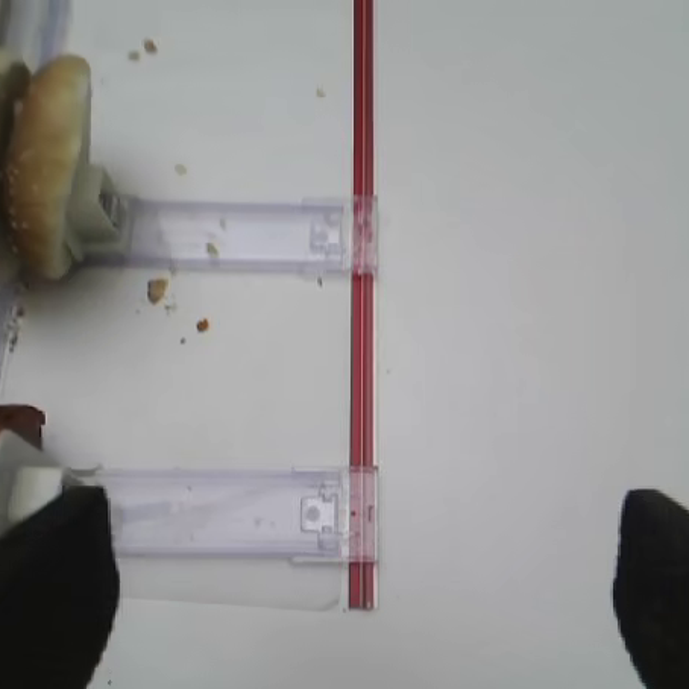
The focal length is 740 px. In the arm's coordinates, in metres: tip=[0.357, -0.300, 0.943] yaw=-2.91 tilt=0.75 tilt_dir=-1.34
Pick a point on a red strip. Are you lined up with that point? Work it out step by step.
Red strip: pixel (360, 425)
Going straight down, the gripper lands at: (361, 598)
Error right in the image ≈ -0.001 m
Error up in the image ≈ 0.071 m
Image right, in the arm's axes = (cos(yaw), sin(yaw)) = (cos(-2.91), sin(-2.91)) = (-0.973, -0.230)
Image up, in the arm's axes = (-sin(yaw), cos(yaw)) = (0.230, -0.973)
Move = error right × image right + error up × image up = -0.001 × (-0.973, -0.230) + 0.071 × (0.230, -0.973) = (0.017, -0.069) m
Goal = tip + move = (0.357, -0.300) + (0.017, -0.069) = (0.374, -0.369) m
Length of the move = √(0.017² + (-0.069)²) = 0.071 m
Lined up (within 0.02 m)? 0.071 ≥ 0.02, so no
